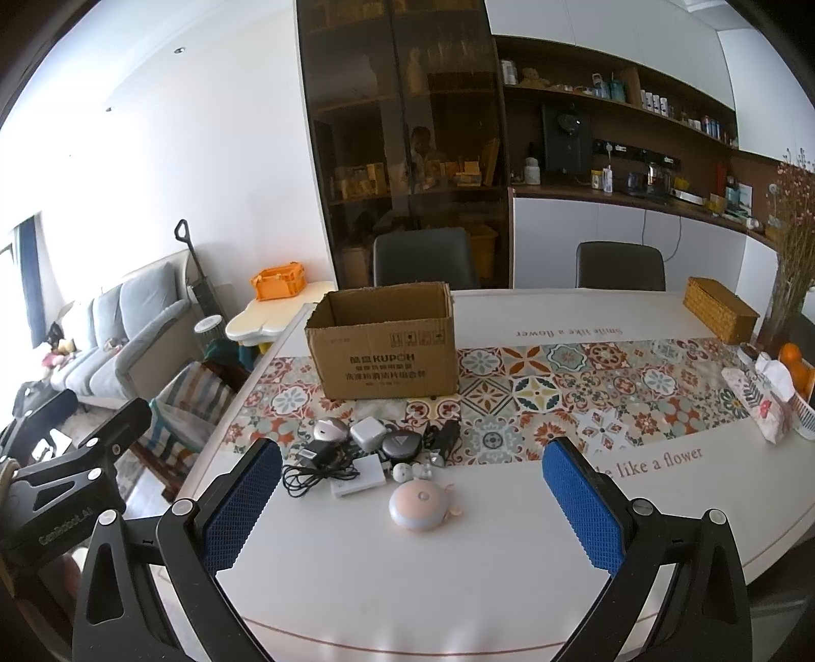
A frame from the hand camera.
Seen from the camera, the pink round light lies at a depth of 34 centimeters.
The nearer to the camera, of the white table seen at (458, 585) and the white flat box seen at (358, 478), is the white table.
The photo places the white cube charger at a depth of 45 centimeters.
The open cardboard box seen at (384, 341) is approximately 24 centimeters in width.
